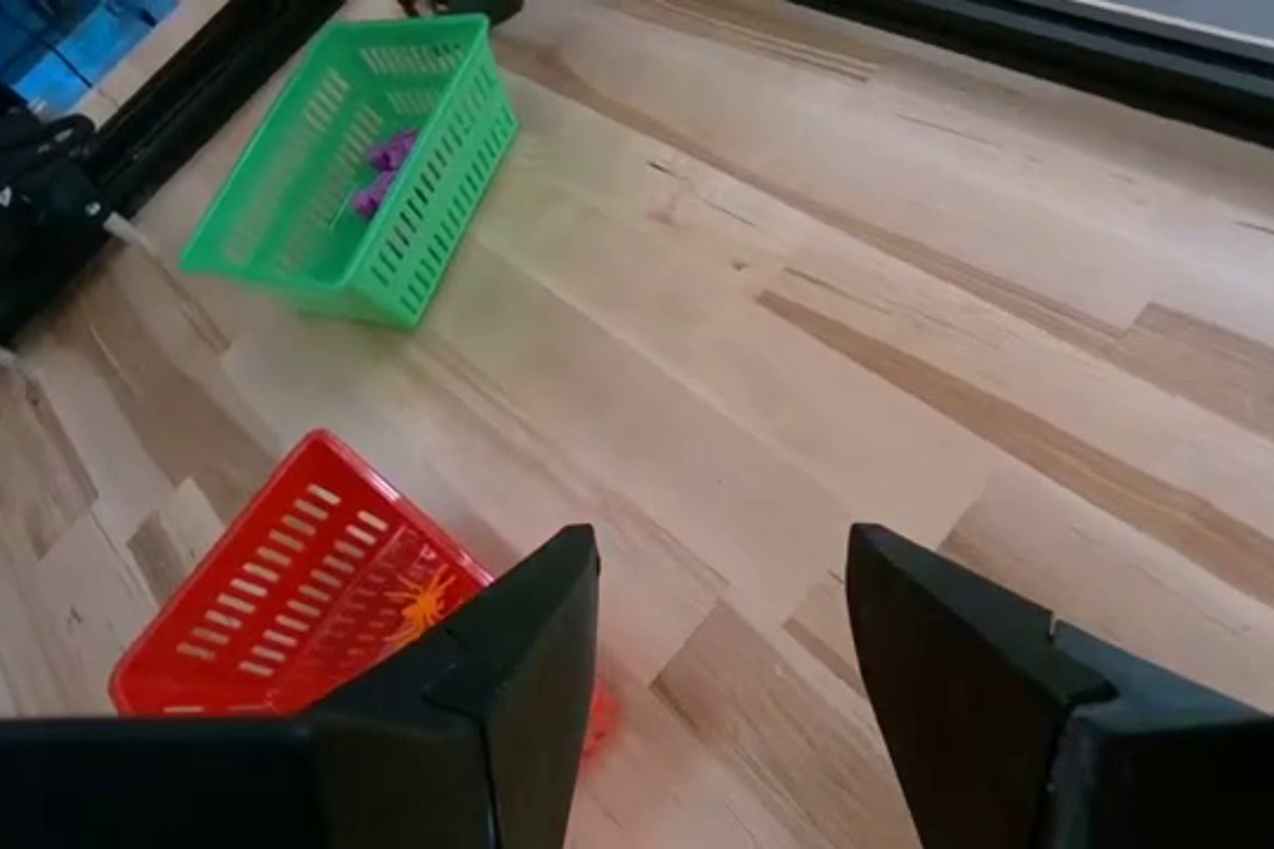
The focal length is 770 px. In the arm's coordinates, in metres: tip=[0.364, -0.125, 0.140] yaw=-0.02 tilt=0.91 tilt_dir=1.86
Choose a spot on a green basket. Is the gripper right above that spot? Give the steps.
Green basket: at (397, 74)
Spot straight below the gripper: (874, 697)
Error right in the image ≈ -0.196 m
Error up in the image ≈ 0.312 m
Image right, in the arm's axes = (cos(yaw), sin(yaw)) = (cos(-0.02), sin(-0.02)) = (1.000, -0.020)
Image up, in the arm's axes = (-sin(yaw), cos(yaw)) = (0.020, 1.000)
Move = error right · image right + error up · image up = -0.196 · (1.000, -0.020) + 0.312 · (0.020, 1.000) = (-0.190, 0.316) m
Target = tip + move = (0.364, -0.125) + (-0.190, 0.316) = (0.174, 0.191) m
Distance to move = √((-0.190)² + 0.316²) = 0.369 m
Lined up (within 0.02 m)? 0.369 ≥ 0.02, so no
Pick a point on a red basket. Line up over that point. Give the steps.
Red basket: at (333, 574)
Spot straight below the gripper: (874, 697)
Error right in the image ≈ -0.197 m
Error up in the image ≈ 0.053 m
Image right, in the arm's axes = (cos(yaw), sin(yaw)) = (cos(-0.02), sin(-0.02)) = (1.000, -0.020)
Image up, in the arm's axes = (-sin(yaw), cos(yaw)) = (0.020, 1.000)
Move = error right · image right + error up · image up = -0.197 · (1.000, -0.020) + 0.053 · (0.020, 1.000) = (-0.196, 0.057) m
Target = tip + move = (0.364, -0.125) + (-0.196, 0.057) = (0.168, -0.068) m
Distance to move = √((-0.196)² + 0.057²) = 0.204 m
Already lined up (within 0.02 m)? 0.204 ≥ 0.02, so no
